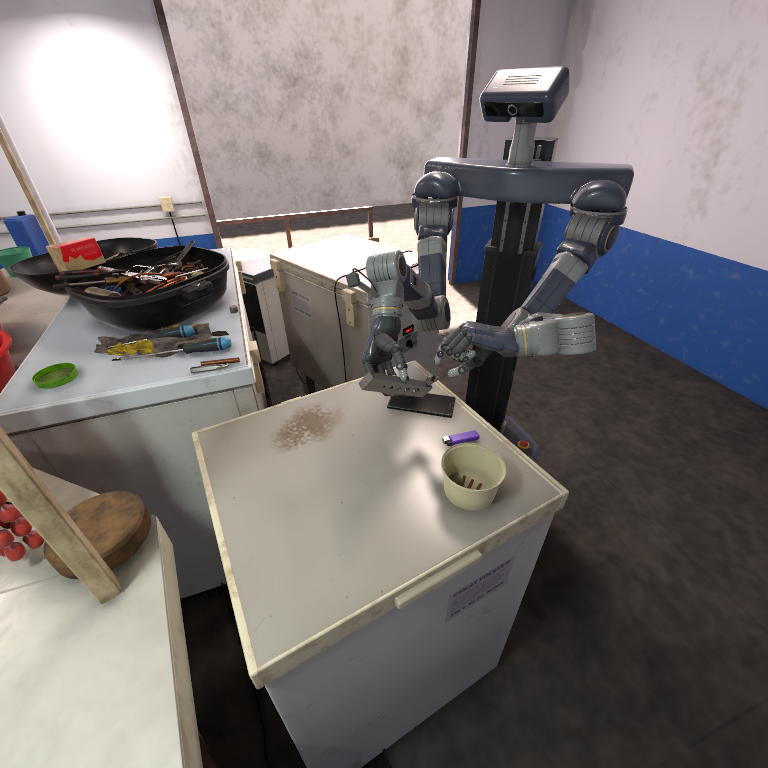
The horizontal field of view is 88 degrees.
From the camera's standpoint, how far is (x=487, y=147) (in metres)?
3.146

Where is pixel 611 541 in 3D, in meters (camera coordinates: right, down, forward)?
(0.895, 0.620, 1.564)

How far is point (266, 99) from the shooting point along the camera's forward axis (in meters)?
5.257

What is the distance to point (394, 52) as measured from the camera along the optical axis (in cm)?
544.7

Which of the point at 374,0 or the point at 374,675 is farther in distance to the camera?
the point at 374,0

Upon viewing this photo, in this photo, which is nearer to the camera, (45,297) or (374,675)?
(374,675)

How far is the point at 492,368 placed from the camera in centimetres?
150.6

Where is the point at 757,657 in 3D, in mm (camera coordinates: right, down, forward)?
(1161, 850, 1236)

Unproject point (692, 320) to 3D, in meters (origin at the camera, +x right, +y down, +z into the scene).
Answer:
(1.923, -0.396, 2.478)

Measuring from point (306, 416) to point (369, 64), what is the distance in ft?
20.768

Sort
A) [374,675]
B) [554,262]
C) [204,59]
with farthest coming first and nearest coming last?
[204,59]
[554,262]
[374,675]

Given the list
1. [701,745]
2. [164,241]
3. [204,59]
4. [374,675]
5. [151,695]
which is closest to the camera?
[151,695]

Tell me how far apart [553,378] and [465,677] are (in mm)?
1823

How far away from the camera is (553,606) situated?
1368 millimetres

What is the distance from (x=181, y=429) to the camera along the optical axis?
1.006m

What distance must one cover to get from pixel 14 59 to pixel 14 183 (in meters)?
0.626

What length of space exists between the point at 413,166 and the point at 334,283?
574.6 centimetres

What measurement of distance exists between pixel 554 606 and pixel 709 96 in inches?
106.86

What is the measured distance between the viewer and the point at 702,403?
88.51 inches

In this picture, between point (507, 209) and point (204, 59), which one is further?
point (204, 59)

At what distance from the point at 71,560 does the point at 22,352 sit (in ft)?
3.432

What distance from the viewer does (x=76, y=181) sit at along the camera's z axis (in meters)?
2.420

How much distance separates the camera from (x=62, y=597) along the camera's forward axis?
62.5 centimetres
